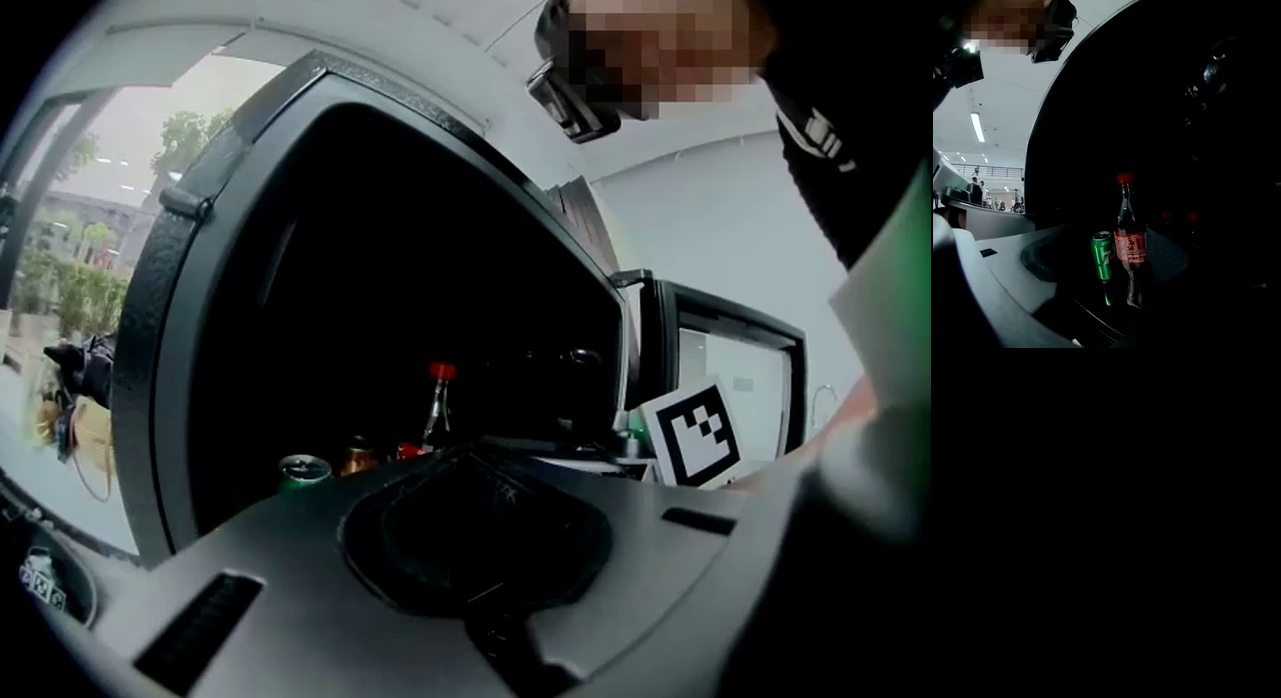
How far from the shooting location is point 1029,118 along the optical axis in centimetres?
197.0

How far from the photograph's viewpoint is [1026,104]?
5.244 ft

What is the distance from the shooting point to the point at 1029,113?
1.847 m

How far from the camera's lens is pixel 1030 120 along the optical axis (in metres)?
2.042

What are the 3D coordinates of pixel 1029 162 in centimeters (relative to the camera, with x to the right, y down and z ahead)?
(-16.0, -2.3, 18.3)

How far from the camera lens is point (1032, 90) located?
1369 millimetres

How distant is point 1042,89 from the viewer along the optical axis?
1435 mm

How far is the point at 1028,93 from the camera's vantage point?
4.555 feet

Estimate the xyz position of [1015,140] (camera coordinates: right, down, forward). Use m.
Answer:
(-2.862, -1.028, 2.520)

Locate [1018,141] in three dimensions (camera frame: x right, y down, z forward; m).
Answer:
(-2.818, -1.022, 2.600)

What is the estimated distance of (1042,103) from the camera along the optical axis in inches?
4.28

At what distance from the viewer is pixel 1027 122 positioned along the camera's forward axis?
2.084 metres
